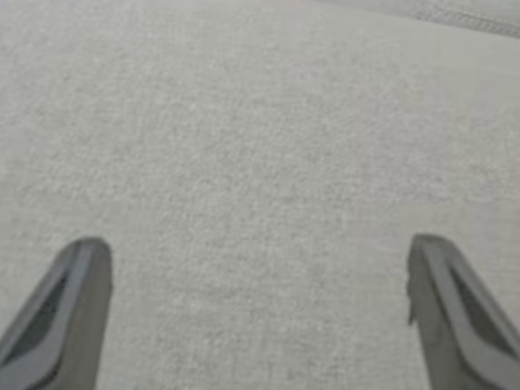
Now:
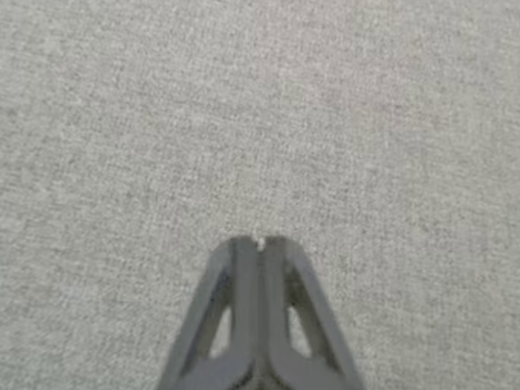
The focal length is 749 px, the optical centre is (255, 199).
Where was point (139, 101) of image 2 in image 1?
[140, 293]
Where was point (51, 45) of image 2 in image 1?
[56, 243]
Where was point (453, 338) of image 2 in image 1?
out of view
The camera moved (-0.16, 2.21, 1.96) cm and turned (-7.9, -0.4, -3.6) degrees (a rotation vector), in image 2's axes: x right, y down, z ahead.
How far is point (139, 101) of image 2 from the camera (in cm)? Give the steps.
Same point in image 1: (140, 293)
Lens distortion: small
Corrected for the turn = (140, 293) rotated by (7.9, 0.4, 3.6) degrees = (144, 182)
Shift in y = 182 - 101 = 81 px
Pixels from centre = 182 - 199 = -17 px
Depth = (focal length * move down - pixels from centre * move ahead) / shift = (749 * 2.21 - (-17) * 1.96) / 81 = (1655.29 - (-33.32)) / 81 = 1688.61 / 81 = 20.8 cm
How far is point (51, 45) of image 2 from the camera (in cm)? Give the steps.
Same point in image 1: (56, 243)
Lens distortion: small
Corrected for the turn = (56, 243) rotated by (7.9, 0.4, 3.6) degrees = (62, 127)
Shift in y = 127 - 45 = 82 px
Pixels from centre = 127 - 199 = -72 px
Depth = (focal length * move down - pixels from centre * move ahead) / shift = (749 * 2.21 - (-72) * 1.96) / 82 = (1655.29 - (-141.12)) / 82 = 1796.41 / 82 = 21.9 cm
